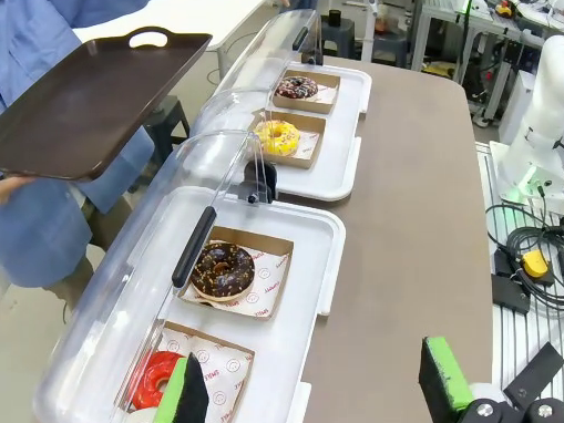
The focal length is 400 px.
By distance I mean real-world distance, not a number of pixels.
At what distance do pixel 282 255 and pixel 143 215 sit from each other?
22.6 cm

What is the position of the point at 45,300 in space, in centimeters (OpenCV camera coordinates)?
(-103.3, 37.7, 151.5)

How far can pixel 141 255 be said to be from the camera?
15.75 inches

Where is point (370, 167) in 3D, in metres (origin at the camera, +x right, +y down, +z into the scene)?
(0.167, -0.084, 0.745)

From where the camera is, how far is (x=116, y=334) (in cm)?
33.9

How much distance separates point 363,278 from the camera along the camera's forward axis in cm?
58.2

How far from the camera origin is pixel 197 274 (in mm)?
543

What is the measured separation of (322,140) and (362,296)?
0.347m

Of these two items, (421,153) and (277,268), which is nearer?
(277,268)

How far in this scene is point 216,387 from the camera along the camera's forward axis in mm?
461

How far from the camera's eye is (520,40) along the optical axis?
1.879 m

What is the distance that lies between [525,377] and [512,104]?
78.45 inches

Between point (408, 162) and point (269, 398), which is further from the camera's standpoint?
point (408, 162)

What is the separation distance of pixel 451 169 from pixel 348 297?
14.68 inches

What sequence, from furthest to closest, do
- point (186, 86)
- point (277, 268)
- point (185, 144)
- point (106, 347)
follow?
point (186, 86) → point (277, 268) → point (185, 144) → point (106, 347)

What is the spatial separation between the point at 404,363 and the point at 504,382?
28.6 cm

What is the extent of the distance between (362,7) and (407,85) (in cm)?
314.3

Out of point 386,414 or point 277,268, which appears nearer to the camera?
point 386,414

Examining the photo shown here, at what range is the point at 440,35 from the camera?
100.43 inches

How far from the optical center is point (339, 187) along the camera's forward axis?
0.689m

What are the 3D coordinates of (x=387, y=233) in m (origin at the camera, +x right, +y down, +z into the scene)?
(0.172, 0.034, 0.641)

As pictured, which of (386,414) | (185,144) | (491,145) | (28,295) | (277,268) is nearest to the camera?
(386,414)

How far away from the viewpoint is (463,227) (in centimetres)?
65.1
